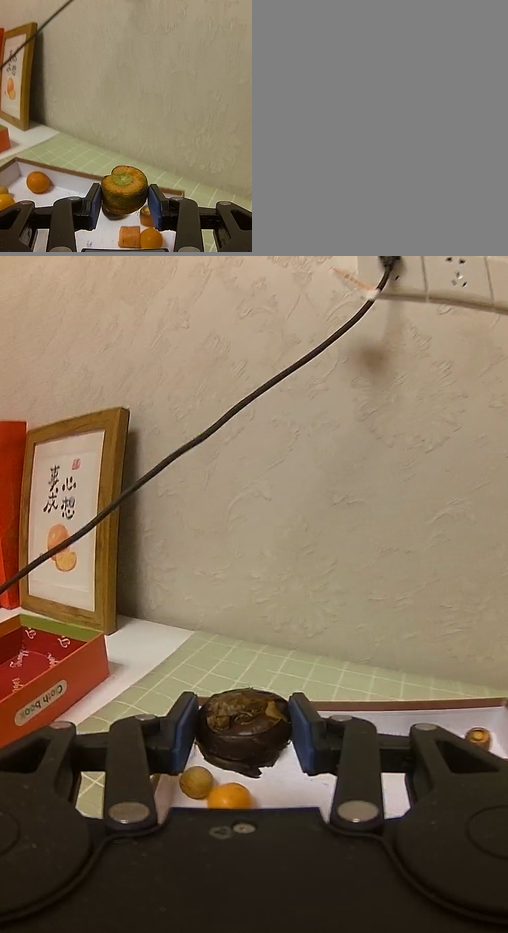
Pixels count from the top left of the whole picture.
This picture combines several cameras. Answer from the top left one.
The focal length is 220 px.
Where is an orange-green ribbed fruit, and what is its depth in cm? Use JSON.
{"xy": [124, 188], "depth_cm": 13.5}
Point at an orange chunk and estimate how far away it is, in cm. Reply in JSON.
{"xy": [129, 236], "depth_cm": 26.6}
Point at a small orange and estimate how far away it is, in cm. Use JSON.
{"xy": [151, 238], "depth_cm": 25.8}
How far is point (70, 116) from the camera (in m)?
0.635
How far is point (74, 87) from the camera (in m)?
0.589
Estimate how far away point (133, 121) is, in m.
0.505
